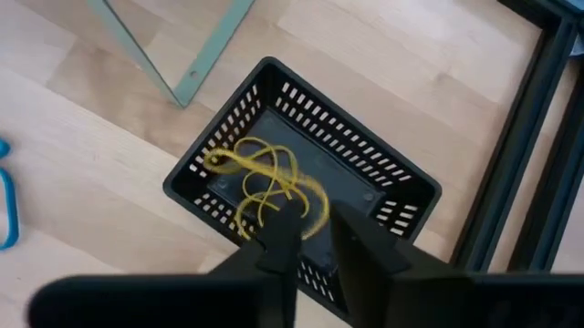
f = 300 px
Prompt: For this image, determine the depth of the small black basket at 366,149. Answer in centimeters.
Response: About 21.9 cm.

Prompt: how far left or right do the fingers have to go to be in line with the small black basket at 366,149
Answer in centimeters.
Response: Right: 4.5 cm.

